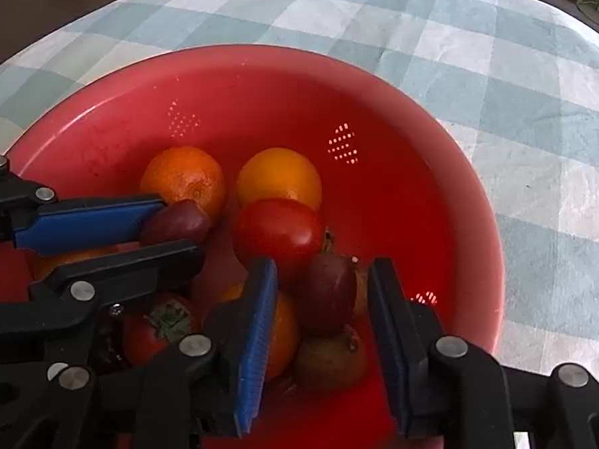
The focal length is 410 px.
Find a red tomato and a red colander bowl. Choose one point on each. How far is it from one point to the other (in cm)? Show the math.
Red tomato: at (277, 232), depth ≈ 13.3 cm
Red colander bowl: at (440, 184), depth ≈ 13.6 cm
Gap in the image plane ≈ 5.7 cm
Depth gap = 13.6 - 13.3 = 0.3 cm
Straight-line distance = sqrt(gap in the image plane^2 + depth gap^2) = sqrt(5.7^2 + 0.3^2) = 5.7 cm
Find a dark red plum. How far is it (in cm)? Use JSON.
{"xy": [330, 291], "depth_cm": 12.3}
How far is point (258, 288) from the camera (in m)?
0.106
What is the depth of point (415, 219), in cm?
14.5
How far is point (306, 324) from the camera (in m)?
0.127
